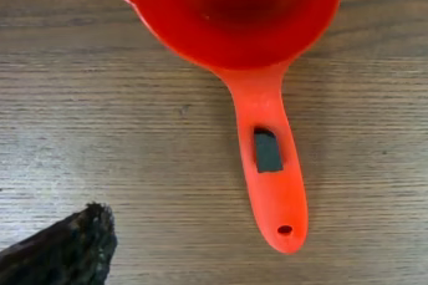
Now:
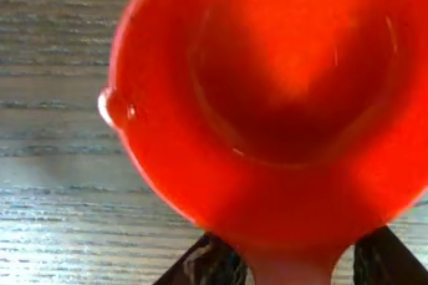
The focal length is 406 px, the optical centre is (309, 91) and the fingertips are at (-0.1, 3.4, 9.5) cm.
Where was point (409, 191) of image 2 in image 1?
[316, 29]
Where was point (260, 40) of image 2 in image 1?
out of view
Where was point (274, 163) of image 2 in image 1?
[233, 24]
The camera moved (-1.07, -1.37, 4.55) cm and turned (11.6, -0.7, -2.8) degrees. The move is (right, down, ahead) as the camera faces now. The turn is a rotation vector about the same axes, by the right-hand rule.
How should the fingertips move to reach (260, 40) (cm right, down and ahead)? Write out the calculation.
Match in image 1: out of view, so can't triangulate
Depth by eye ≈ 8.9 cm
Right of the camera = (x - centre x) * depth / focal length = (260 - 309) * 8.9 / 406 = -1.1 cm
Down from the camera = (y - centre y) * depth / focal length = (40 - 91) * 8.9 / 406 = -1.1 cm
Offset = (right, down, depth) - fingertips = (-1.1, -1.1, 8.9) - (-0.1, 3.4, 9.5) = (-1.0, -4.5, -0.6) cm
Between the fingers? no
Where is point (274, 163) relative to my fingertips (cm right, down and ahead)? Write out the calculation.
Match in image 1: (233, 24)
Lens distortion: small
Corrected for the turn = (233, 24) rotated by (-11.6, 0.7, 2.8) degrees = (240, 103)
Parallax in y = 103 - 163 = -60 px
Pixels from centre = 103 - 91 = 12 px
Depth = (focal length * move down - pixels from centre * move ahead) / parallax = (406 * (-1.37) - 12 * 4.55) / (-60) = (-556.22 - 54.6) / (-60) = -610.82 / (-60) = 10.2 cm
Right of the camera = (x - centre x) * depth / focal length = (274 - 309) * 10.2 / 406 = -0.9 cm
Down from the camera = (y - centre y) * depth / focal length = (163 - 91) * 10.2 / 406 = 1.8 cm
Offset = (right, down, depth) - fingertips = (-0.9, 1.8, 10.2) - (-0.1, 3.4, 9.5) = (-0.8, -1.6, 0.7) cm
Between the fingers? maybe
